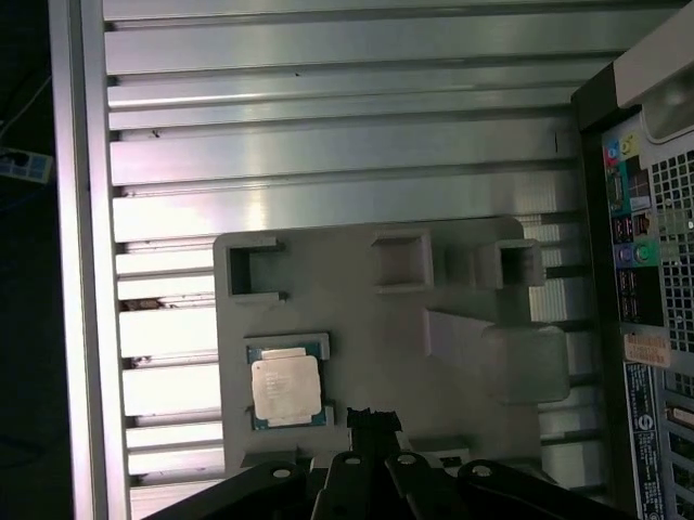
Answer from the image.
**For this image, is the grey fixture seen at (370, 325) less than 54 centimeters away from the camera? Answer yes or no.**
yes

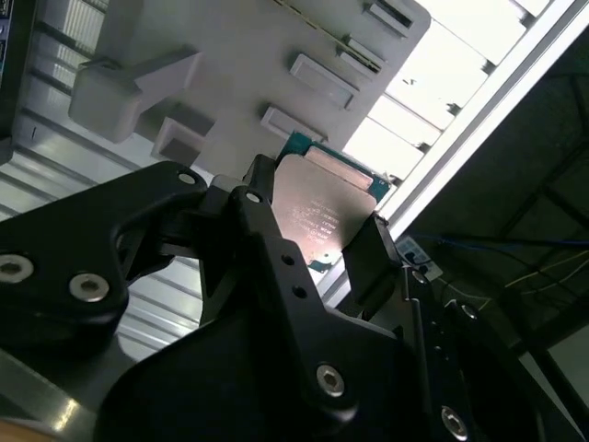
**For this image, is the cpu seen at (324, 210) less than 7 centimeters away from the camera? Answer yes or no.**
no

